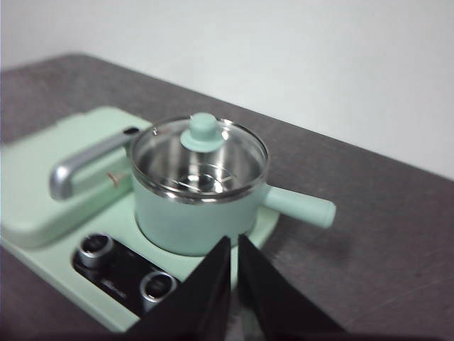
Tell me the x, y, z offset in centimeters from the gripper's fingertips to the mint-green knob, along camera axes x right, y down, z forward.
Answer: -3.3, -6.3, 21.9
from the fingertips to the lid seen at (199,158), what's the x, y, z offset in centimeters? axes are x right, y down, z forward.
Answer: -4.3, -4.4, 28.5
